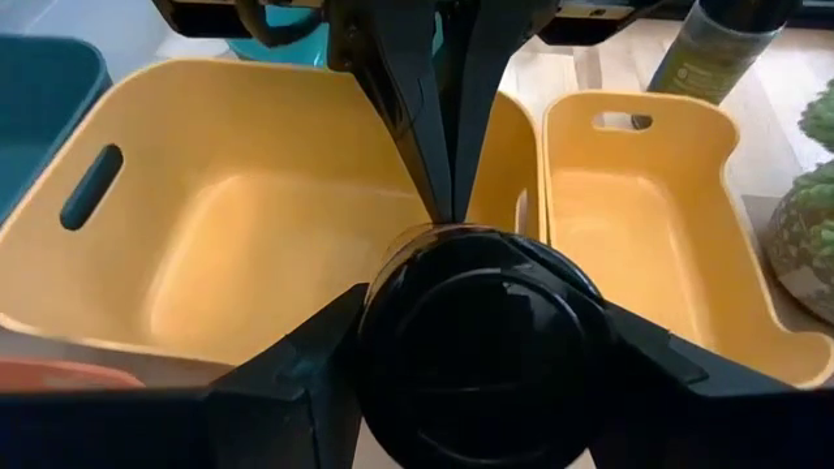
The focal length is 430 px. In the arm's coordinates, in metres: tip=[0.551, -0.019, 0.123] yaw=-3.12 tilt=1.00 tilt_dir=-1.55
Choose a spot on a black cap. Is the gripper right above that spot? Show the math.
Black cap: at (482, 340)
Going straight down, the gripper lands at: (457, 307)
Gap right in the picture ≈ 0.001 m
Gap up in the picture ≈ -0.021 m
Picture right, in the arm's axes = (cos(yaw), sin(yaw)) = (cos(-3.12), sin(-3.12)) = (-1.000, -0.022)
Picture up, in the arm's axes = (-sin(yaw), cos(yaw)) = (0.022, -1.000)
Move = gap right × picture right + gap up × picture up = 0.001 × (-1.000, -0.022) + (-0.021) × (0.022, -1.000) = (-0.001, 0.021) m
Goal = tip + move = (0.551, -0.019) + (-0.001, 0.021) = (0.550, 0.002) m
Distance to move = √((-0.001)² + 0.021²) = 0.021 m
Lined up (within 0.02 m)? 0.021 ≥ 0.02, so no
